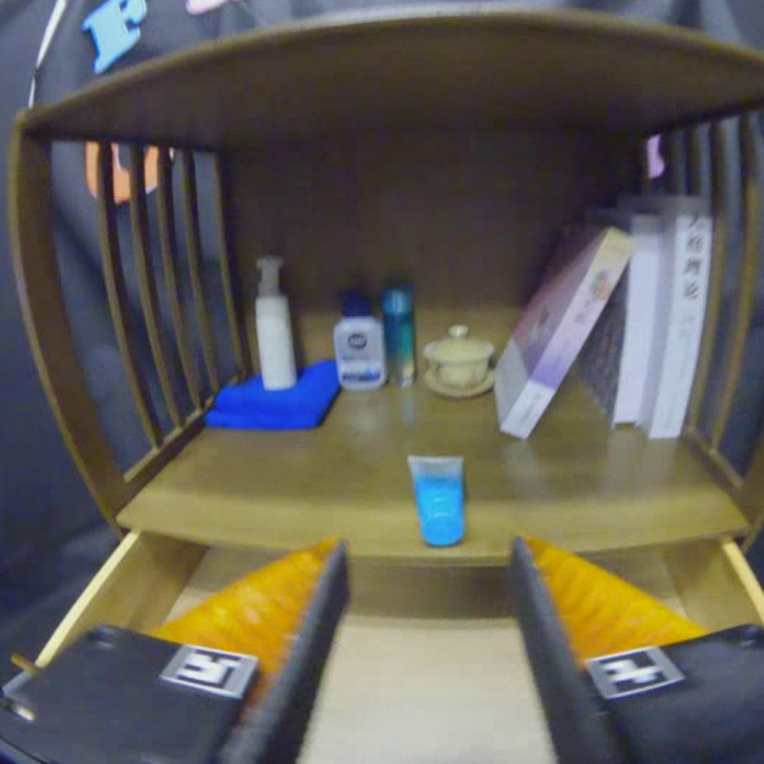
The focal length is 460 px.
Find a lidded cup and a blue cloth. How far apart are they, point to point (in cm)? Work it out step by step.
Lidded cup: pixel (458, 360), depth ≈ 51.1 cm
Blue cloth: pixel (275, 403), depth ≈ 48.6 cm
Gap in the image plane ≈ 21.1 cm
Depth gap = 51.1 − 48.6 = 2.5 cm
Straight-line distance = √(gap in the image plane² + depth gap²) = √(21.1² + 2.5²) = 21.2 cm
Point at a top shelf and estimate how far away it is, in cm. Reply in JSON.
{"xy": [426, 66], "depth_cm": 26.6}
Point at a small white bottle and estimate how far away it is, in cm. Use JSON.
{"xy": [359, 346], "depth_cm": 55.0}
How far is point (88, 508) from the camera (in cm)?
96.5
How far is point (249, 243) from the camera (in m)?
0.542
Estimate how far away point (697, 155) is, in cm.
33.8
